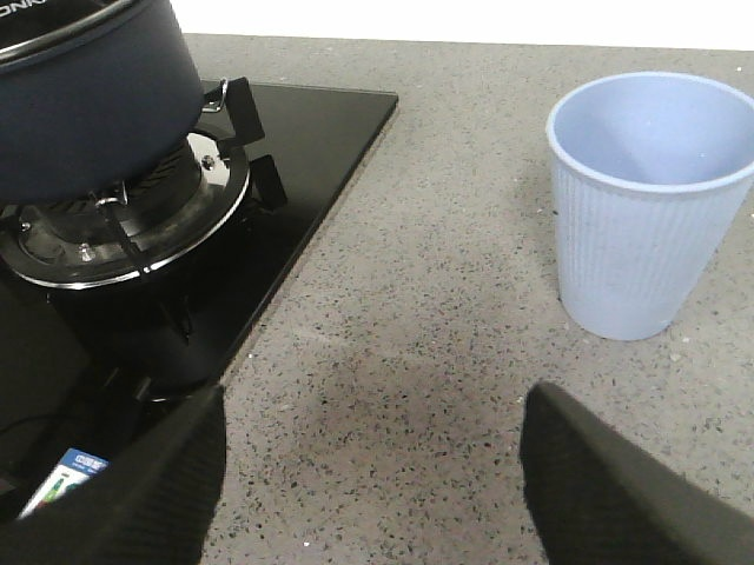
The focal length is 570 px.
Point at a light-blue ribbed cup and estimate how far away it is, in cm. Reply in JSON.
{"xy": [648, 200], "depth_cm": 21.0}
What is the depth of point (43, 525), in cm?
6.8
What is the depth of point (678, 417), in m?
0.259
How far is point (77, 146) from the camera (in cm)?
31.0
